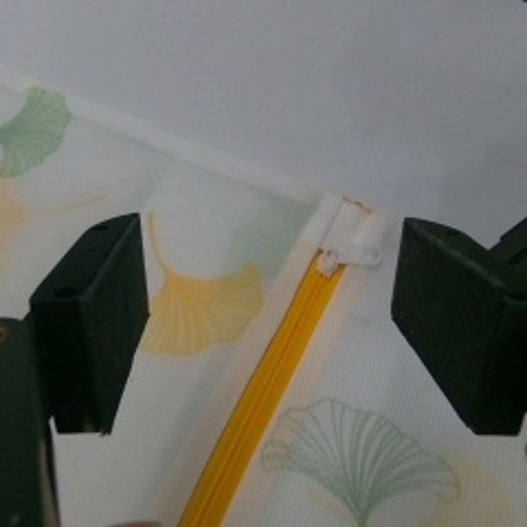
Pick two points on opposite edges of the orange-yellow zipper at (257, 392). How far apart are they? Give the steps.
Real span ≈ 1.1 cm
Edge pixels: (245, 386), (277, 402)
Span in pixels = √((277 - 245)² + (402 - 386)²) = 36 px
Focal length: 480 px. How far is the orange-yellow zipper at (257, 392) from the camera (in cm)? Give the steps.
Distance from the camera = focal length · real span / span in pixels = 480 · 1.1 / 36 = 14.7 cm
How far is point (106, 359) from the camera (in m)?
0.081
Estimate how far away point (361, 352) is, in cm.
16.1
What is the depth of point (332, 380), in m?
0.155
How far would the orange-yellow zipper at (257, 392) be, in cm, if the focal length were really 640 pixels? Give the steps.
Distance from the camera = focal length · real span / span in pixels = 640 · 1.1 / 36 = 19.6 cm
